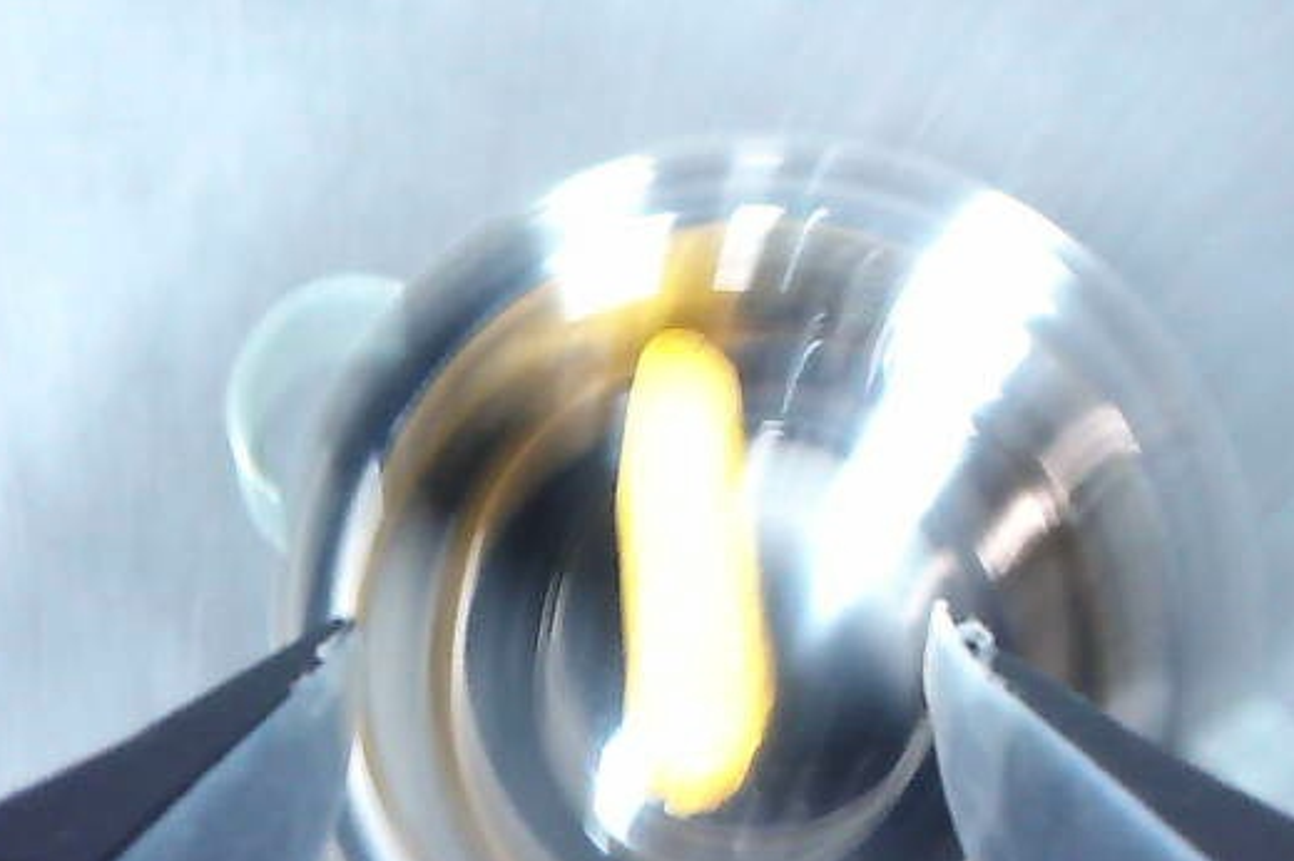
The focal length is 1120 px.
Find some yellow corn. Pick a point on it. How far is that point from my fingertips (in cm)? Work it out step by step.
Where the fingertips would meet: pixel (663, 645), depth ≈ 13.4 cm
Yellow corn: pixel (690, 573), depth ≈ 32.7 cm
Ahead = object depth - fingertip depth = 32.7 - 13.4 = 19.3 cm
Right of the fingertips ≈ 0.8 cm
Down from the fingertips ≈ 1.6 cm
Distance = √(ahead² + right² + down²) = √(19.3² + 0.8² + 1.6²) = 19.4 cm
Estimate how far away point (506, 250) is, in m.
0.311
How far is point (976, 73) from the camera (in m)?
0.455
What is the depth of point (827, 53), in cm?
46.5
